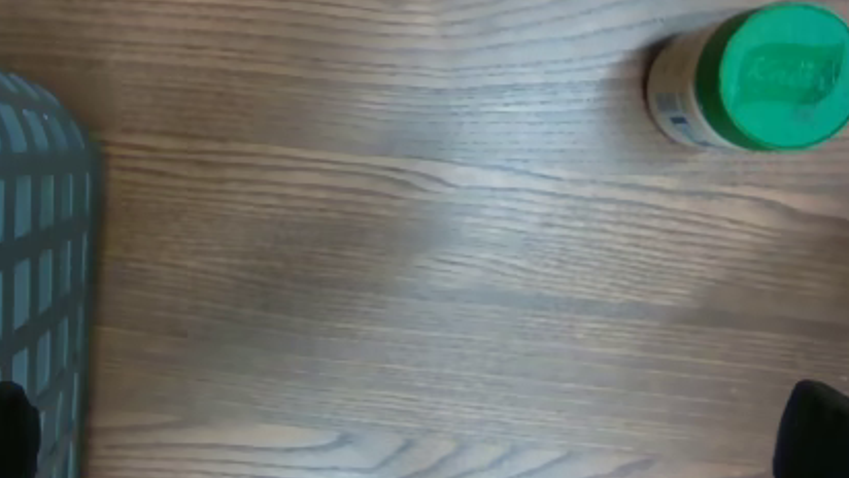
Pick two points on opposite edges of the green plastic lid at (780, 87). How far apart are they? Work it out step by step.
True span: about 6.3 cm
Edge pixels: (780, 5), (780, 149)
Span in the image = 149 - 5 = 144 px
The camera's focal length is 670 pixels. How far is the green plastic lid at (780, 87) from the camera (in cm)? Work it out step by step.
Distance = focal length * true span / span in the image = 670 * 6.3 / 144 = 29.3 cm
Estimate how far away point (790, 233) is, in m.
0.384
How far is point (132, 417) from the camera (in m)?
0.392
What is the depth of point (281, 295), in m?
0.387
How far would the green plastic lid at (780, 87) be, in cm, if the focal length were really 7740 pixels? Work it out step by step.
Distance = focal length * true span / span in the image = 7740 * 6.3 / 144 = 338.6 cm
